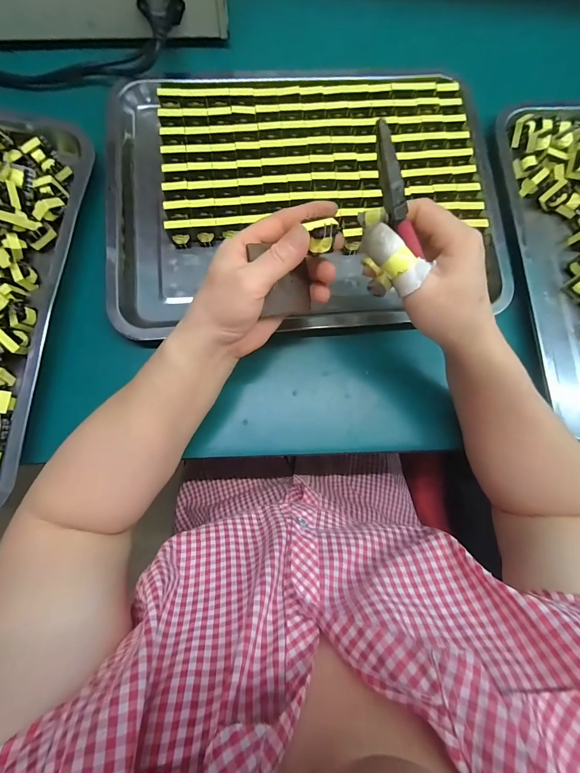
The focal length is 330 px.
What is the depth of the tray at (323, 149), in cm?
32.2
